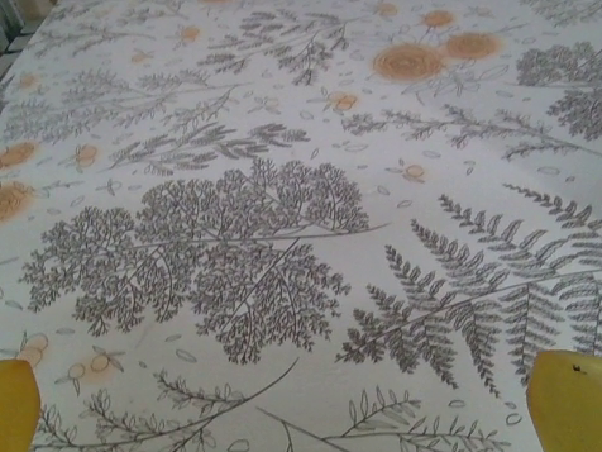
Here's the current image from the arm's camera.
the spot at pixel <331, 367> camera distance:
17.6 centimetres
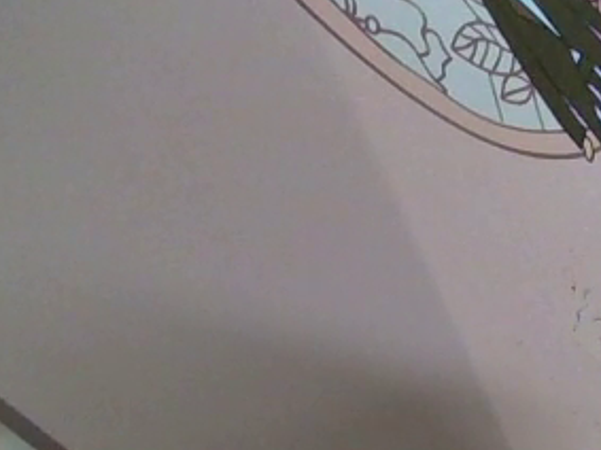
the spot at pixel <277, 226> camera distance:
8.7 centimetres
